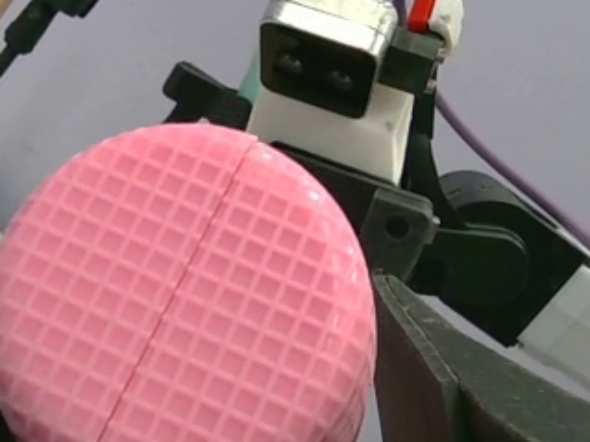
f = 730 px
> The point at 331,34 or the point at 263,250: which one is nearer the camera?
point at 263,250
> Checking: how far is the point at 533,47 from my camera right now in mm? A rough figure will do. Just the number.
669
> I'd like the distance from the camera to the point at 570,215. Use mm. A rough figure will do. Just the number.
675
> Seen from the camera, which is farther off, the point at 84,208 or the point at 537,152?
point at 537,152
> Give the depth of the point at 322,361 relative to the camera. Use mm. A rough figure will do. Just the number.
79
> how far is it the point at 322,361 to the point at 570,215
Use mm. A rough figure will do. Just the number.
648
